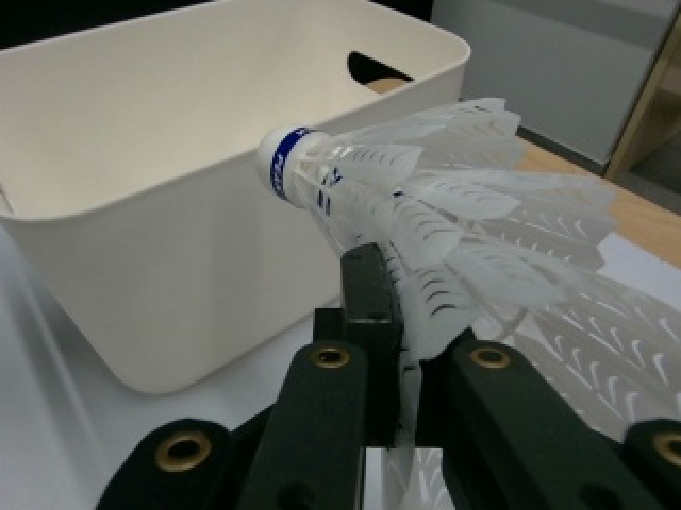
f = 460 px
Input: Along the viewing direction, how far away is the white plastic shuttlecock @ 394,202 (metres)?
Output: 0.10
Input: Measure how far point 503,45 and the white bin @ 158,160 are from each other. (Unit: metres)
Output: 1.38
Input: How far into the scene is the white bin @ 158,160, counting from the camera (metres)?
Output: 0.36
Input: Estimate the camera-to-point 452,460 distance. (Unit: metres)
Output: 0.07
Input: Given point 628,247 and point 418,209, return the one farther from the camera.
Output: point 628,247
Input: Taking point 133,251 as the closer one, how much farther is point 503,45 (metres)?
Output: 1.24
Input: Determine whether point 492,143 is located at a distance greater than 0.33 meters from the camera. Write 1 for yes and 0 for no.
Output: 0
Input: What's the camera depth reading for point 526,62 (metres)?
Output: 1.39
